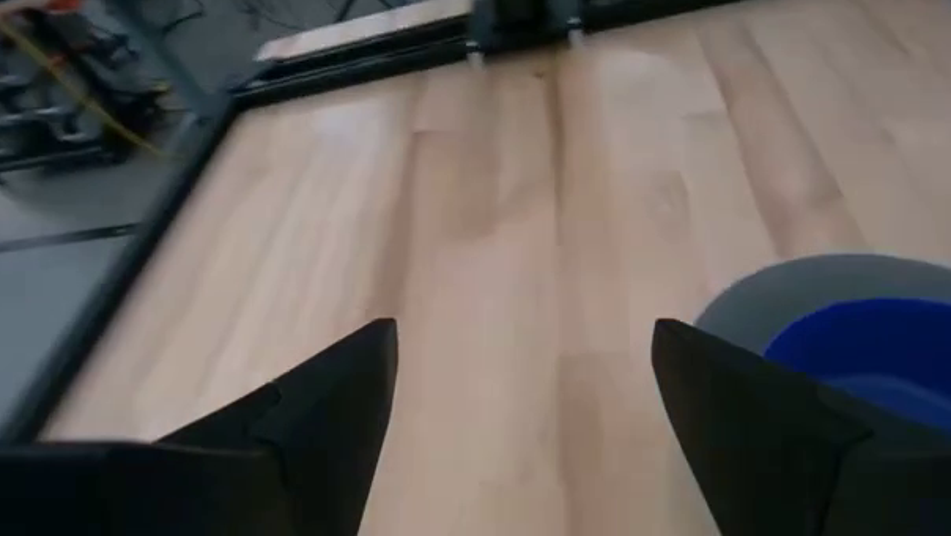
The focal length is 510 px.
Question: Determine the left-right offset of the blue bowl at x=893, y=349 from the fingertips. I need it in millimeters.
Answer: 164 to the right

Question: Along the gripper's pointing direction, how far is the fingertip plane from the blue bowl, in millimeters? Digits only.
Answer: 93

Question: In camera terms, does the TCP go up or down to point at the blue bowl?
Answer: down

